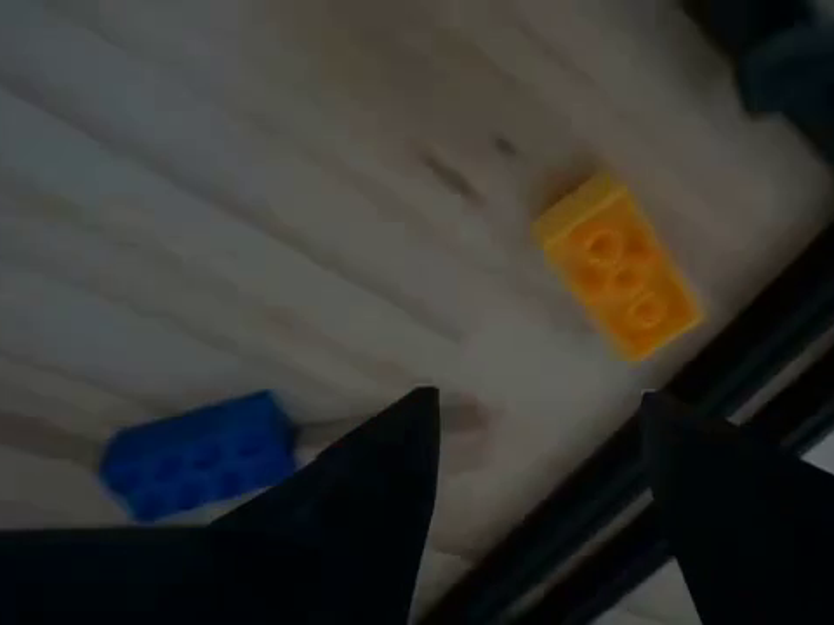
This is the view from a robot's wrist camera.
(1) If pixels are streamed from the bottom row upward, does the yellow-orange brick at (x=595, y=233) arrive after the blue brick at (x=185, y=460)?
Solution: Yes.
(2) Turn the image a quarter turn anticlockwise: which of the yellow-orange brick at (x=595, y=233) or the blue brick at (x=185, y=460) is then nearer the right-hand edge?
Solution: The blue brick.
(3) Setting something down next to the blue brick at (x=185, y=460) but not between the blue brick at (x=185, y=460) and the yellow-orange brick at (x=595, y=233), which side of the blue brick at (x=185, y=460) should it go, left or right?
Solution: Left.
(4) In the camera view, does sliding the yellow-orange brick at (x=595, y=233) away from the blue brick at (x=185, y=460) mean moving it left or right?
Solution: Right.
